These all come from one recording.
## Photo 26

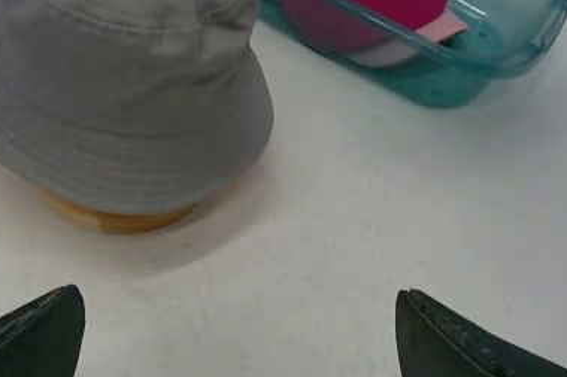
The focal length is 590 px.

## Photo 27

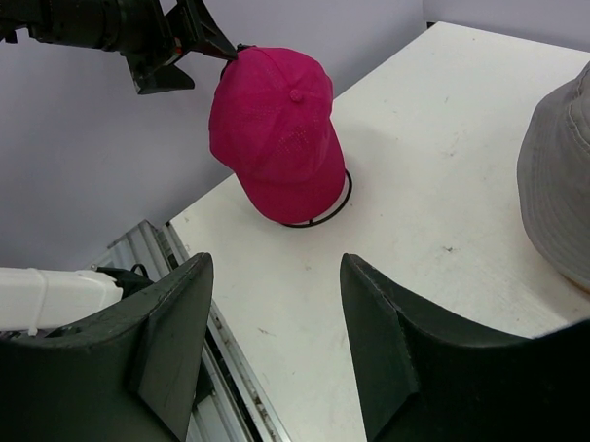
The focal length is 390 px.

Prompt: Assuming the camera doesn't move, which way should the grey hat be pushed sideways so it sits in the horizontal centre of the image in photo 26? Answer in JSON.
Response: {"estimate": "right"}

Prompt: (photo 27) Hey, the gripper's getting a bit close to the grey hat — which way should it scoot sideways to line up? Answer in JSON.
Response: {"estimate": "right"}

